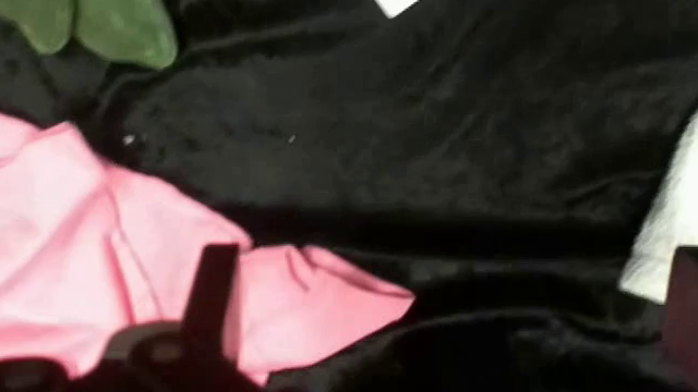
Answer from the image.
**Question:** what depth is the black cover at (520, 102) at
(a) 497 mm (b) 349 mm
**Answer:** b

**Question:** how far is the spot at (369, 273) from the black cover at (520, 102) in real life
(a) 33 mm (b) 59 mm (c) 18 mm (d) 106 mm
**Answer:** d

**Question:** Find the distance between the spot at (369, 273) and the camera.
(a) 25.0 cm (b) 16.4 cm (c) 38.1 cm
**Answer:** c

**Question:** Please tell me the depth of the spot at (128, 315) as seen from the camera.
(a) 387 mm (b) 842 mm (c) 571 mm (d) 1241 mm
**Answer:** a

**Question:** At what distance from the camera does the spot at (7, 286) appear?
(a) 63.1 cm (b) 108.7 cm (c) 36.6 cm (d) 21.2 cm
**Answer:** c

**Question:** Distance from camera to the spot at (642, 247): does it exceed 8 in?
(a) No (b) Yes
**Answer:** b

